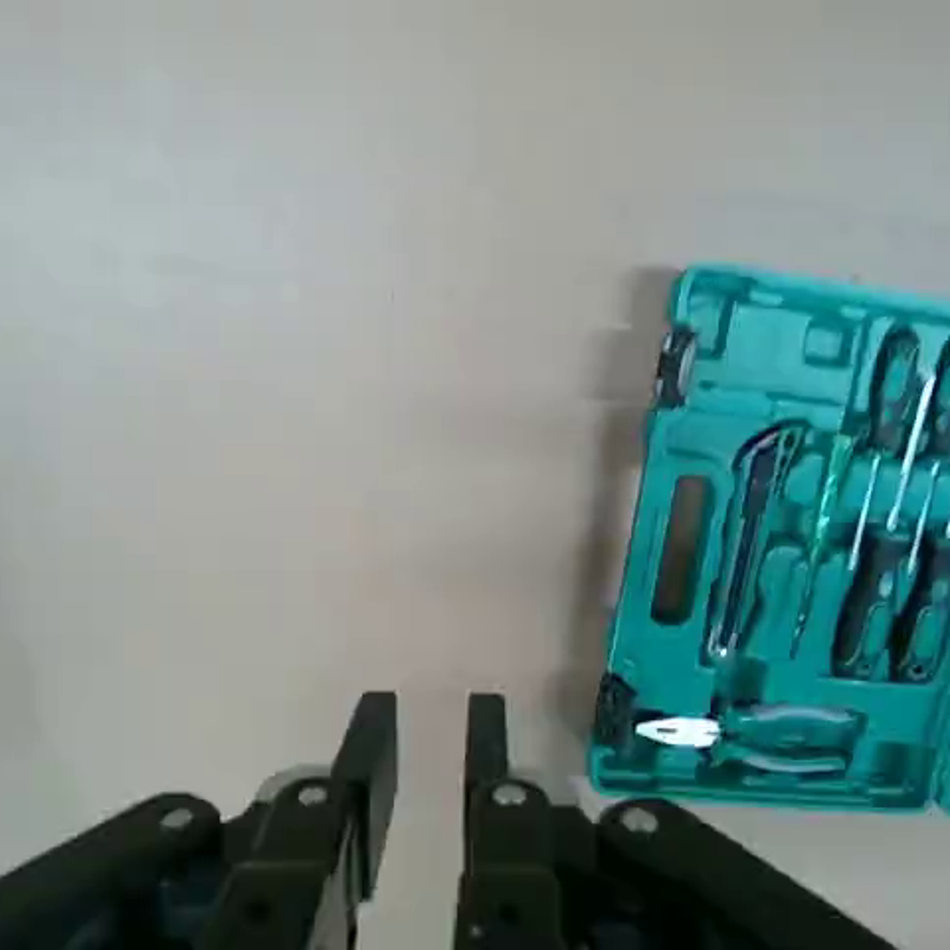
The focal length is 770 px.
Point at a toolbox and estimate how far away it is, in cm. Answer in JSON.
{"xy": [861, 612], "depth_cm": 51.6}
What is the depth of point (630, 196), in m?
0.474
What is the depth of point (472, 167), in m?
0.461
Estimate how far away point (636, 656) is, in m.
0.509
